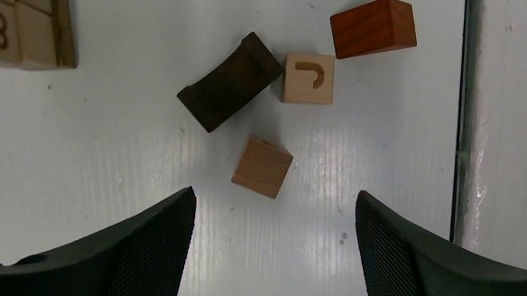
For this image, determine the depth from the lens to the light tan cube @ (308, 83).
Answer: 21.3 cm.
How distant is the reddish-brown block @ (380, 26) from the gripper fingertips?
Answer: 13.7 cm.
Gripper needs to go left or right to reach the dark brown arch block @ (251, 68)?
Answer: Left.
